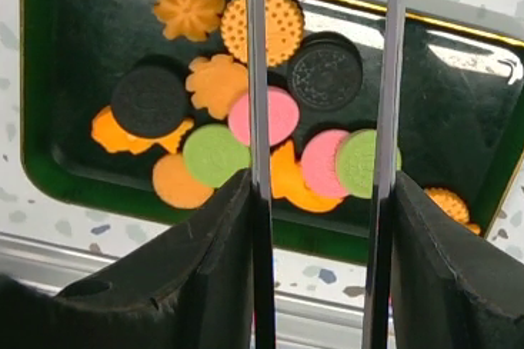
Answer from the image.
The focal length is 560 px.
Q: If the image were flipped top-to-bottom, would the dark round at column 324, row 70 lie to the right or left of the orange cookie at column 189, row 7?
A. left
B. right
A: B
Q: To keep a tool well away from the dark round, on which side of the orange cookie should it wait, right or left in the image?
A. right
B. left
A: B
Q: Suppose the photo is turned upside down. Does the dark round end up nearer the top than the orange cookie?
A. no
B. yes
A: B
